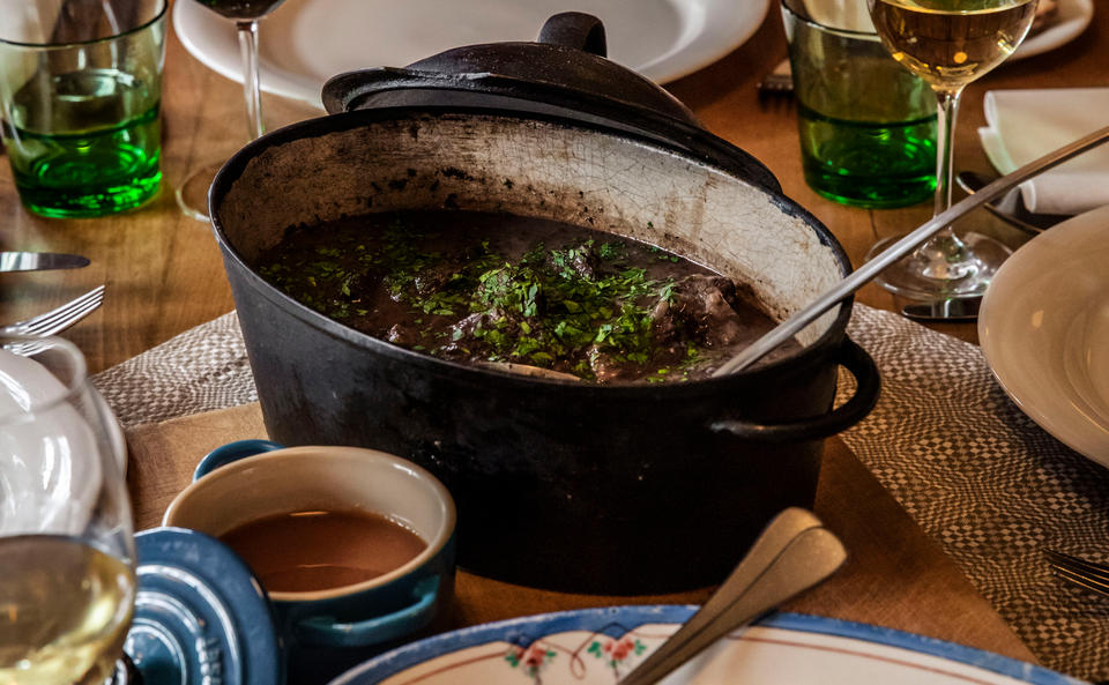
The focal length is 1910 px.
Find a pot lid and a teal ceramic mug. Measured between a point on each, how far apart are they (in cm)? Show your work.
Pot lid: pixel (544, 91), depth: about 82.3 cm
Teal ceramic mug: pixel (332, 486), depth: about 74.8 cm
Offset in the image plane: about 18.5 cm
Depth offset = 82.3 - 74.8 = 7.5 cm
Straight-line distance = sqrt(offset in the image plane^2 + depth offset^2) = sqrt(18.5^2 + 7.5^2) = 20.0 cm
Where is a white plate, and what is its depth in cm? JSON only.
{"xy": [724, 663], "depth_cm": 67.2}
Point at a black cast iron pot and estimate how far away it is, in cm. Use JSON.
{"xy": [543, 431], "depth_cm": 70.8}
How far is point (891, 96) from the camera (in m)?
1.147
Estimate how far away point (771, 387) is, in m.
0.696
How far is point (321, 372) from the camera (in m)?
0.758
